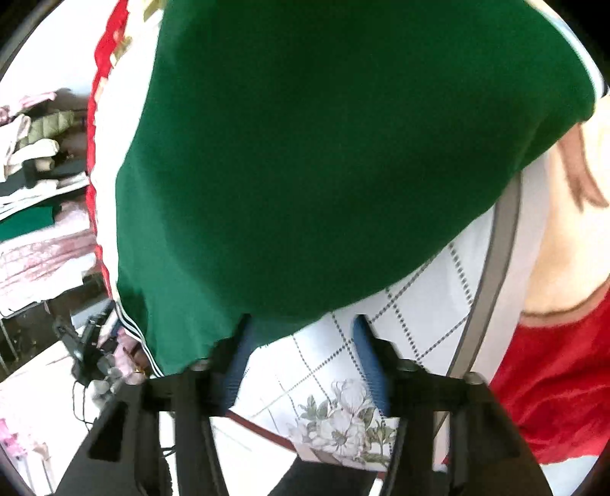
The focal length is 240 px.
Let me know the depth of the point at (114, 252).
60.0 cm
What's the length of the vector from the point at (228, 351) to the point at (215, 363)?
1.0 cm
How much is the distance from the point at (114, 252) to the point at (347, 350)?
79.2 cm
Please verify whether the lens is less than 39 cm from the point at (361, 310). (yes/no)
yes
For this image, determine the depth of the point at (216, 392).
7.1 cm
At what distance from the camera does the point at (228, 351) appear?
9.1 cm
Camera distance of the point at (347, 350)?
20.4 cm
